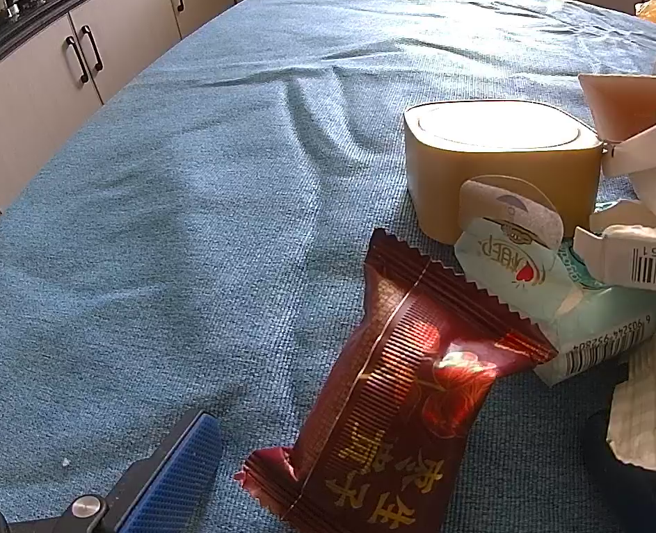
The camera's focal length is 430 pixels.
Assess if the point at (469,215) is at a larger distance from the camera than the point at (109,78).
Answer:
no
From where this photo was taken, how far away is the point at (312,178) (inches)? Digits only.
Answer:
7.1
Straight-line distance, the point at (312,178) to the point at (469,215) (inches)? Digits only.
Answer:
3.3
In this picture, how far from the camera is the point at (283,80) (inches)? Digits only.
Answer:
9.8
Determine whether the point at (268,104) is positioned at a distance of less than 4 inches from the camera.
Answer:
no
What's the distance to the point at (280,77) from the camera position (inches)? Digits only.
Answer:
9.9
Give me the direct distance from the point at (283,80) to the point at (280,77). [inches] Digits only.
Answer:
0.2
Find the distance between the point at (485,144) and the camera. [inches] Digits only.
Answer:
4.4
